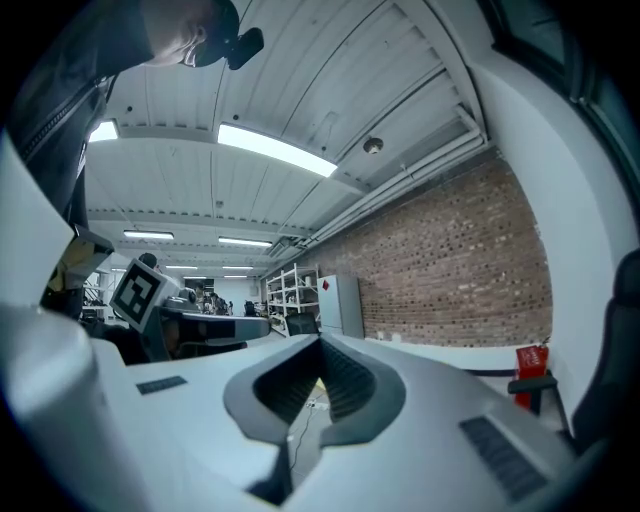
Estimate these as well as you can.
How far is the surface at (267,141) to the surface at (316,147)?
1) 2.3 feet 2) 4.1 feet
1
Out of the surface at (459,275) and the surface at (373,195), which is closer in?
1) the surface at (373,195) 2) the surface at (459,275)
2
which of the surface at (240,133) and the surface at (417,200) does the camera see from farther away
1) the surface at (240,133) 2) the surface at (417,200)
2
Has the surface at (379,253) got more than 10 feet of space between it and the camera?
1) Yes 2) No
2
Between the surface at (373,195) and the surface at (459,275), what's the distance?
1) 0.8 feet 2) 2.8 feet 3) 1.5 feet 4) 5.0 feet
4
